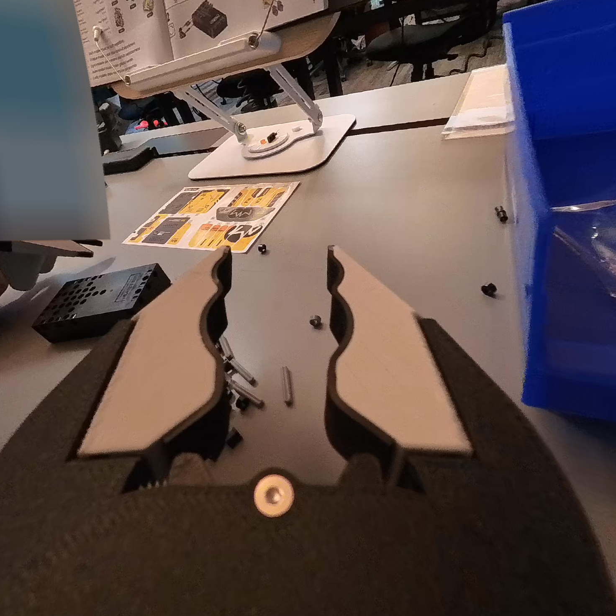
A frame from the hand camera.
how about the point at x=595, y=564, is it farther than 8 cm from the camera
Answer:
nope
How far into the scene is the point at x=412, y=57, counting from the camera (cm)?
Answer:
The point at x=412, y=57 sits about 174.9 cm away.
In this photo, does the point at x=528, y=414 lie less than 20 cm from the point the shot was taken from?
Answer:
yep
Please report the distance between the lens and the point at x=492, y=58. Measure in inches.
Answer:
Somewhere near 97.2 in.
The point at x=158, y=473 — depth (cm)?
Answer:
Maybe 6.4 cm.
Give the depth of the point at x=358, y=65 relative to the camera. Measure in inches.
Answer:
That's 134.6 in.
